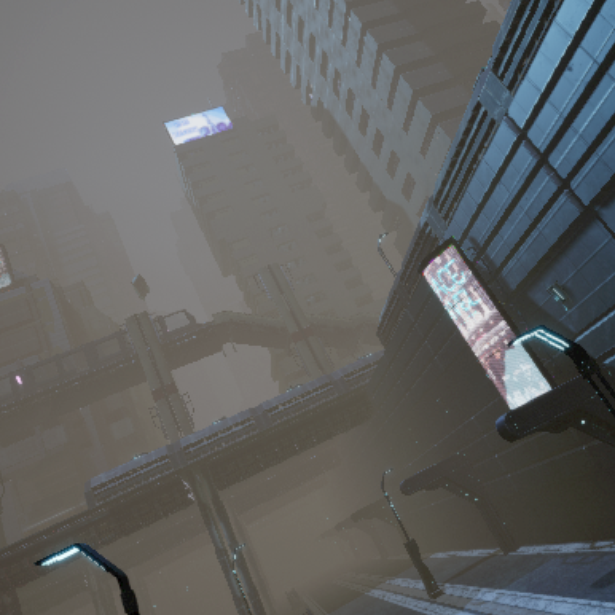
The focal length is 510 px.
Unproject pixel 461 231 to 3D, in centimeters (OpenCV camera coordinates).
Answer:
(554, -269, 1834)

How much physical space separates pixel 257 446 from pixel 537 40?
28.3 m

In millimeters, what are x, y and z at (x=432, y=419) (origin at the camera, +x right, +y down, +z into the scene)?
(6868, 6179, 27596)

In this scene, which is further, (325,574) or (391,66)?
(325,574)

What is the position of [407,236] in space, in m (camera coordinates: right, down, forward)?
(10.32, -7.22, 52.66)

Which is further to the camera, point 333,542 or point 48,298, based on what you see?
point 333,542

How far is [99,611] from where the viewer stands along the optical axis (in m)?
46.7

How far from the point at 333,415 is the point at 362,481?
16.9 metres

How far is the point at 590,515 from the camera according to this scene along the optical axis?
17.6 metres

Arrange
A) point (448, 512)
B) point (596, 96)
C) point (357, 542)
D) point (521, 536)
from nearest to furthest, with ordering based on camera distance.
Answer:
point (596, 96) → point (521, 536) → point (448, 512) → point (357, 542)

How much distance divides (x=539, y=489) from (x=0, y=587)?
30967 mm

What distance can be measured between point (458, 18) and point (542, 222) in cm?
4121

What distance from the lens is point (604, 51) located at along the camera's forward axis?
1103 centimetres

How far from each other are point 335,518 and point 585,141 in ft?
246

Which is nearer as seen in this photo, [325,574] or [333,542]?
[325,574]

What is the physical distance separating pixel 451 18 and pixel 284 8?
72.1 feet

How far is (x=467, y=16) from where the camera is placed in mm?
47608

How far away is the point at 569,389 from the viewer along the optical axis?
1376 cm

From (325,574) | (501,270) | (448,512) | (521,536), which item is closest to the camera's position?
(501,270)

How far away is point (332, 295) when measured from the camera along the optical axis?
68796 mm

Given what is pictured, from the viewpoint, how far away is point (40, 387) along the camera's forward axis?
158 ft

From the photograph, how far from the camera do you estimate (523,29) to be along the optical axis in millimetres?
13307

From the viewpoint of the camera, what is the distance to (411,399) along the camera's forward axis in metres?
28.7
